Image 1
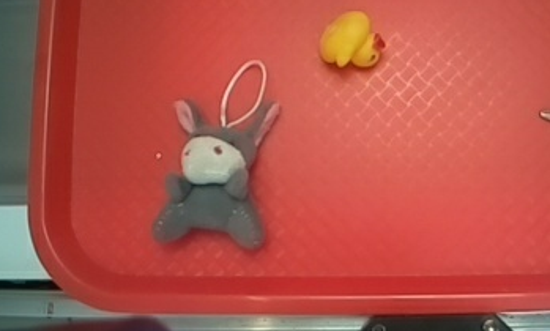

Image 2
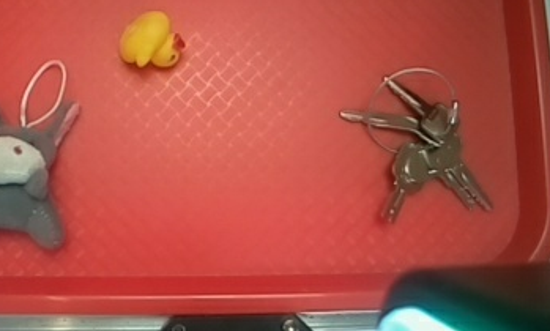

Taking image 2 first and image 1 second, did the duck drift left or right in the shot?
right

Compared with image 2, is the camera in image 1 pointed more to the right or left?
left

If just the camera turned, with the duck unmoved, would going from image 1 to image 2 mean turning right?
yes

